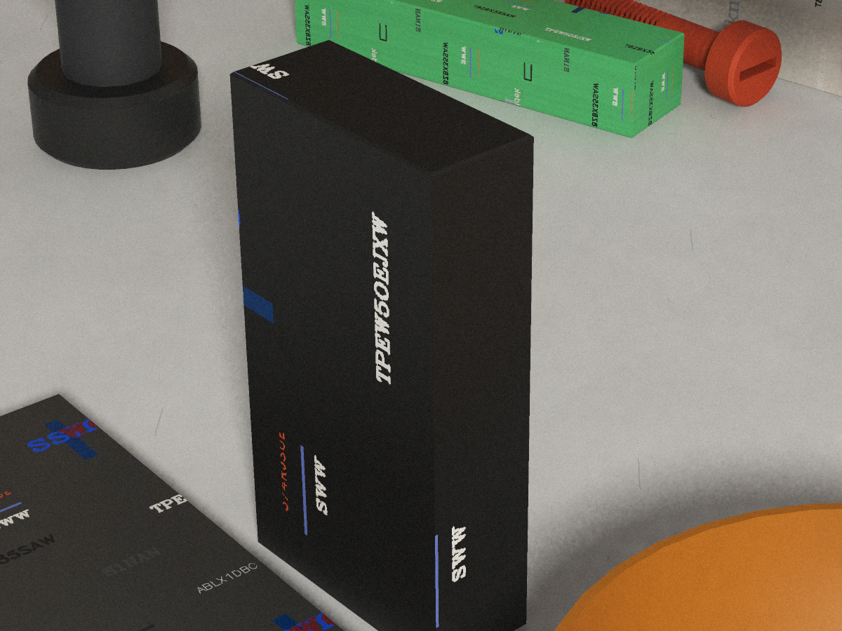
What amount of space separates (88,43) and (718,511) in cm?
37.8

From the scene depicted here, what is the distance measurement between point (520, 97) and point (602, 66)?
0.168 feet

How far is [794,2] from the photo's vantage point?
1.035 metres

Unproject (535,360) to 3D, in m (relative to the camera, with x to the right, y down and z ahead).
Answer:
(0.044, 0.017, 0.835)

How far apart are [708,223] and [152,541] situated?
1.062 feet

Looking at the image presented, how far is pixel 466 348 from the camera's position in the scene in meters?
0.625

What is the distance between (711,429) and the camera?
0.792 m

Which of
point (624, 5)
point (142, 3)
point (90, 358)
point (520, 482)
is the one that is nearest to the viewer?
point (520, 482)

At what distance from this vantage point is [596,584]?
602 millimetres

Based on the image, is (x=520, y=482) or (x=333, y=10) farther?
(x=333, y=10)

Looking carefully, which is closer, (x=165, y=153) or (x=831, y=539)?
(x=831, y=539)

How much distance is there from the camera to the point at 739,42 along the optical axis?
1010mm

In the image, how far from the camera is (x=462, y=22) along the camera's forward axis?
3.388ft

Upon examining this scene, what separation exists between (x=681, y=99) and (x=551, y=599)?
393 mm

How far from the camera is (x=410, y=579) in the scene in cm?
66.7

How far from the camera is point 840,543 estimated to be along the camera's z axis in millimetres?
636

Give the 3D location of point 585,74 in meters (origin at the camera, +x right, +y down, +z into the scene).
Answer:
(0.075, -0.110, 1.003)
